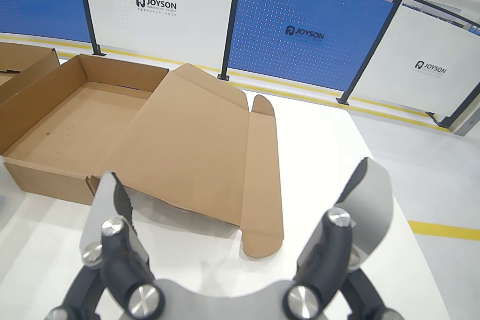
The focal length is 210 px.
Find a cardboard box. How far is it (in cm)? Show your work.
Position in the image: (182, 138)
Endpoints: (9, 99), (279, 177)
Span in pixels = sqrt((279 - 9)**2 + (177 - 99)**2) = 281 px
Physical span ~ 48.6 cm
Distance from the camera = focal length * physical span / span in pixels = 210 * 48.6 / 281 = 36.3 cm
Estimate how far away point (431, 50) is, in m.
2.027
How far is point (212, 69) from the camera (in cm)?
245.6
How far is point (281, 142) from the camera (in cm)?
45.5
